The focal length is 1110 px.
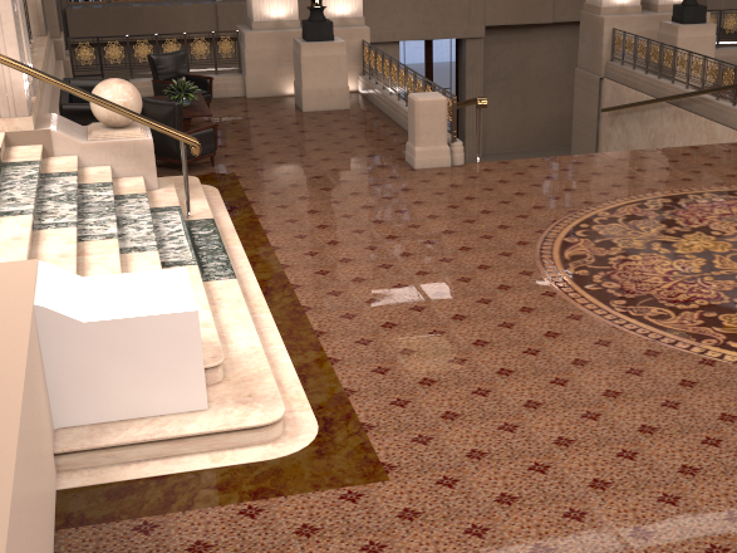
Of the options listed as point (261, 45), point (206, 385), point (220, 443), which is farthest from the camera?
point (261, 45)

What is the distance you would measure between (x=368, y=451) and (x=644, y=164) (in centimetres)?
764

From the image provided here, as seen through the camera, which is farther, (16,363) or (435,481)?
(435,481)

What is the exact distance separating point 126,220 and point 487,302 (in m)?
3.26

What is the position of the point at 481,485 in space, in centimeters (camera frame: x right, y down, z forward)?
(65, 120, 625)

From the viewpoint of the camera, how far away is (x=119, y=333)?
6.68m

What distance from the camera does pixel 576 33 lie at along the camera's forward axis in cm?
2607

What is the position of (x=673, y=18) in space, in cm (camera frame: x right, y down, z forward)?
(486, -409, 1774)

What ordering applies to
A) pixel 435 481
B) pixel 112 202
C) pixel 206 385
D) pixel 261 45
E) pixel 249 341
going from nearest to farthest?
1. pixel 435 481
2. pixel 206 385
3. pixel 249 341
4. pixel 112 202
5. pixel 261 45

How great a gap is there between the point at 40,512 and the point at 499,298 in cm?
463

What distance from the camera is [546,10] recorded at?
25056 millimetres

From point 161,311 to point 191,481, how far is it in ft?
3.47

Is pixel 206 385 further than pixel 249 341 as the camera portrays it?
No

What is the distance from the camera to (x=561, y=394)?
7.35m

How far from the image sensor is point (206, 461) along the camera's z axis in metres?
6.62

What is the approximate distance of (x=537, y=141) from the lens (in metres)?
26.7

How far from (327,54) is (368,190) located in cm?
455

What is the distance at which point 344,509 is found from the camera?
6058mm

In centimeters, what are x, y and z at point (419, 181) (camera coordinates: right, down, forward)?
(59, -106, 1261)

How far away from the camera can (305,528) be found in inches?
232

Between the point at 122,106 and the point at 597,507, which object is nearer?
the point at 597,507

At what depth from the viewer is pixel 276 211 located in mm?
11591

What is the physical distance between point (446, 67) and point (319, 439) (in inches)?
773
